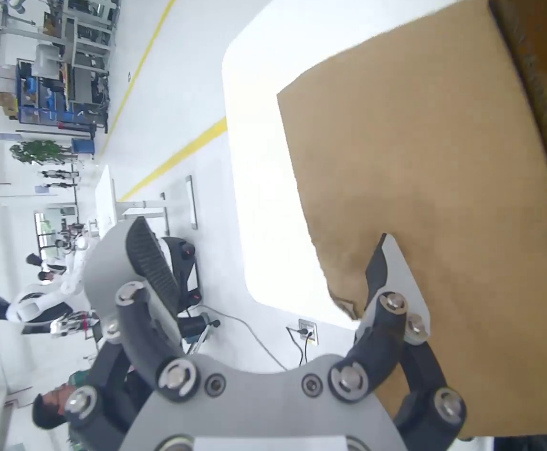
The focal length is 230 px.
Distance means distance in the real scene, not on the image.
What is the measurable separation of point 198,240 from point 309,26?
1.877 metres

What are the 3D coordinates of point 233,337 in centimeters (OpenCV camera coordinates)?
(-31.3, 86.9, 175.9)

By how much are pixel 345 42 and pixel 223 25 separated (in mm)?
1644

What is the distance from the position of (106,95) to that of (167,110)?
309.8 centimetres

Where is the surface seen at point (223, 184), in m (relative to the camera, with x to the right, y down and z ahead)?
(-0.371, -0.303, 1.672)

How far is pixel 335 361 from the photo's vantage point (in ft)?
0.206

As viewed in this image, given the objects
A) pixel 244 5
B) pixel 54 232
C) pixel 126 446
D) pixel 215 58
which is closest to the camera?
pixel 126 446

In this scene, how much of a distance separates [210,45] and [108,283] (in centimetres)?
204.9

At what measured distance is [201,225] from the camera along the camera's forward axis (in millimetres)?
1961

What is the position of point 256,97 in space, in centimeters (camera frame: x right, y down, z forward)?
(-3.5, -26.2, 45.9)

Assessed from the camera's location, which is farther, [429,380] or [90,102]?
[90,102]

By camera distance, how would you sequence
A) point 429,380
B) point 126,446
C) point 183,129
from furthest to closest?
point 183,129 → point 429,380 → point 126,446

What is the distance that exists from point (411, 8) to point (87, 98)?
18.642 feet

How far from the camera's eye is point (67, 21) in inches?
122.57

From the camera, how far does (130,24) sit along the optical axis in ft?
9.029

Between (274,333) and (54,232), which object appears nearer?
(274,333)

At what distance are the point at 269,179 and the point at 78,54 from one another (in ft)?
18.125

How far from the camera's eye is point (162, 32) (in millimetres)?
2105

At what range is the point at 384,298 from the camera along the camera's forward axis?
0.279ft

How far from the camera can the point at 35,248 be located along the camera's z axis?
5.023 metres

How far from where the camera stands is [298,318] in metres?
1.275

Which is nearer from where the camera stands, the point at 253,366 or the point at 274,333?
the point at 274,333

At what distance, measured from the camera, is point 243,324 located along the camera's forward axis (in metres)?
1.649
